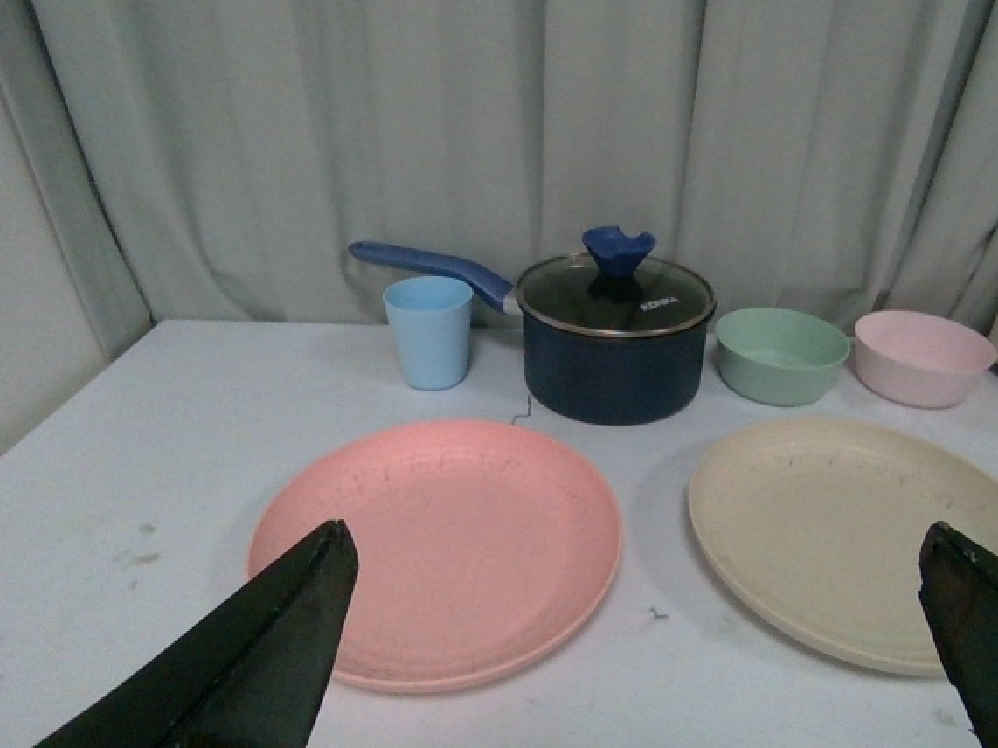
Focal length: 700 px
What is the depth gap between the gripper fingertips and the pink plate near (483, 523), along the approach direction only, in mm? 283mm
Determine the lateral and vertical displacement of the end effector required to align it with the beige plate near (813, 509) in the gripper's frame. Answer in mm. right 170mm, down 252mm
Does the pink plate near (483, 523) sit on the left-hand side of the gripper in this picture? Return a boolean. true
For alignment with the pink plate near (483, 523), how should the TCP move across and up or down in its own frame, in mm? left 59mm, down 249mm
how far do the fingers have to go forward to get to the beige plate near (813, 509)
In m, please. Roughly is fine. 0.30m
